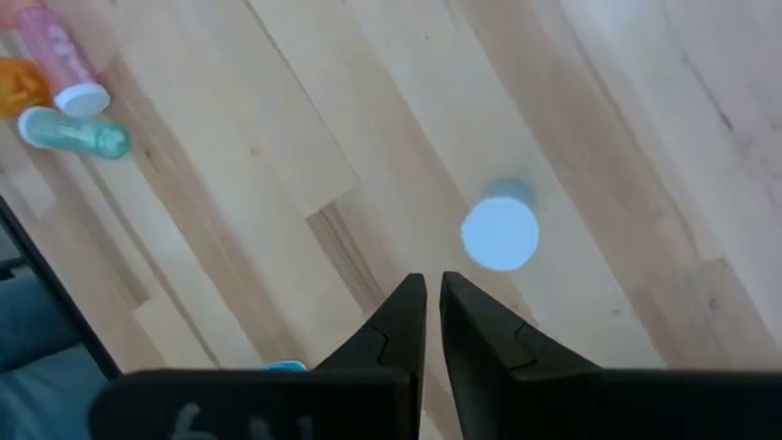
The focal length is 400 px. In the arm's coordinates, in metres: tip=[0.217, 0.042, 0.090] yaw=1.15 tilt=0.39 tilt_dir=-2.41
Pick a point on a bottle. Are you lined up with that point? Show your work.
Bottle: pixel (53, 130)
Spot straight below the gripper: (460, 252)
Error right in the image ≈ -0.272 m
Error up in the image ≈ 0.047 m
Image right, in the arm's axes = (cos(yaw), sin(yaw)) = (cos(1.15), sin(1.15)) = (0.408, 0.913)
Image up, in the arm's axes = (-sin(yaw), cos(yaw)) = (-0.913, 0.408)
Move = error right × image right + error up × image up = -0.272 × (0.408, 0.913) + 0.047 × (-0.913, 0.408) = (-0.154, -0.229) m
Target = tip + move = (0.217, 0.042) + (-0.154, -0.229) = (0.063, -0.187) m
Length of the move = √((-0.154)² + (-0.229)²) = 0.276 m
Lined up (within 0.02 m)? 0.276 ≥ 0.02, so no
